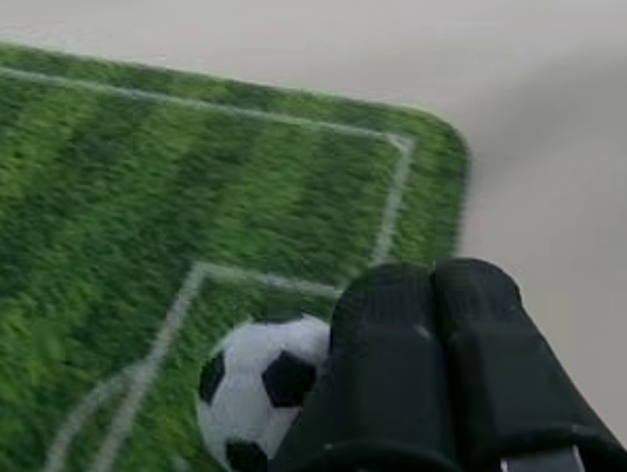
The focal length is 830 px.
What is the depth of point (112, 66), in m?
0.20
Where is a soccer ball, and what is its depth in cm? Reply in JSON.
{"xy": [257, 378], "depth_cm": 10.8}
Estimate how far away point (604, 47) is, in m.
0.23
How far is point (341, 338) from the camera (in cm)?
8.1
